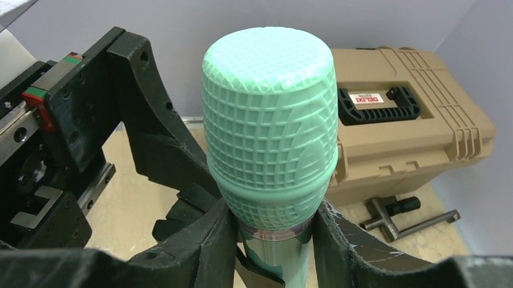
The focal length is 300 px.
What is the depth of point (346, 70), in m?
0.45
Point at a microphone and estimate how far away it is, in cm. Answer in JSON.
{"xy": [269, 97], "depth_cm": 7.1}
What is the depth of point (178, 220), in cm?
16.2
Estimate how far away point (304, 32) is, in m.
0.09
